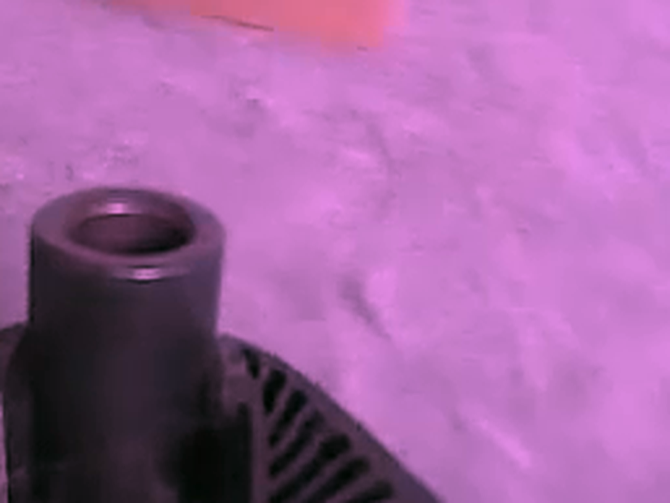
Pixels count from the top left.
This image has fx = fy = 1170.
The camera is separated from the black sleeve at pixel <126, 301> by 4.3 inches.
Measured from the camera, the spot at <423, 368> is 9.4 inches away.
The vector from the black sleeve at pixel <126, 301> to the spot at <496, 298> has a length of 5.9 inches.
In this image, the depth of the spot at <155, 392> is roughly 4.6 inches.
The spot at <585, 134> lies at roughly 11.0 inches from the camera.
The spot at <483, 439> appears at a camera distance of 9.1 inches.
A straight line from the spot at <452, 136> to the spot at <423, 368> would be 2.4 inches long.
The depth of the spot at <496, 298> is 9.9 inches.
